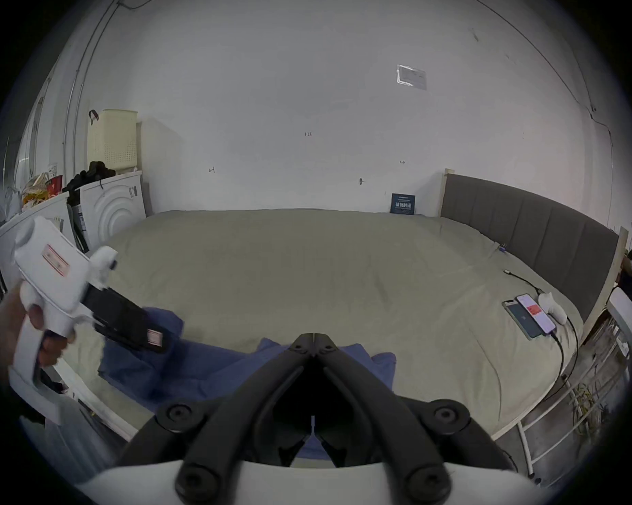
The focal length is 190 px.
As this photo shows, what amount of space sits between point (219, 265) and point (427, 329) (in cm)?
52.4

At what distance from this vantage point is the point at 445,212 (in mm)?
1065

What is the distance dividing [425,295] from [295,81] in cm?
128.9

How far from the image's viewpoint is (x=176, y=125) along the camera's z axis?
3.045ft

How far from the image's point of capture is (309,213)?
3.422ft

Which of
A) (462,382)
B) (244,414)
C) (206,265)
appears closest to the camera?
(244,414)

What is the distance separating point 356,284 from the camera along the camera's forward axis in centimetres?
44.2

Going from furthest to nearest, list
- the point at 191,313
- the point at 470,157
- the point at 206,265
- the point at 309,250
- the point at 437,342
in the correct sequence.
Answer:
the point at 470,157 → the point at 309,250 → the point at 206,265 → the point at 191,313 → the point at 437,342

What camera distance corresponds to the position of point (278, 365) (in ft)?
0.237

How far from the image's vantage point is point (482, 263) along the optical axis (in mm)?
511

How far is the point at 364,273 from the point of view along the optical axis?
18.97 inches

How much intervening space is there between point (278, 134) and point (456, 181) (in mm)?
1133

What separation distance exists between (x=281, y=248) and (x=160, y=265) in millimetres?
397

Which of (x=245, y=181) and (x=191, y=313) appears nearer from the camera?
(x=191, y=313)

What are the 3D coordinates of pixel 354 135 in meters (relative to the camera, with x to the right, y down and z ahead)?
(0.236, -0.708, 1.022)

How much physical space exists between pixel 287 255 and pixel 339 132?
88.7cm

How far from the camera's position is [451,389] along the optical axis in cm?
19.5

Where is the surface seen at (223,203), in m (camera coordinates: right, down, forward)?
(-0.621, -0.328, 1.188)

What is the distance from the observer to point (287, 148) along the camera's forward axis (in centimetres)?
105.6

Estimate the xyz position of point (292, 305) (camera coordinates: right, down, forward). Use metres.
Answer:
(-0.046, 0.106, 0.372)

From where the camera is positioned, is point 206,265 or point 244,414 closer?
point 244,414

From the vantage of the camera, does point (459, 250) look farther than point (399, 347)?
Yes

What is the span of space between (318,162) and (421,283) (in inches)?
36.94
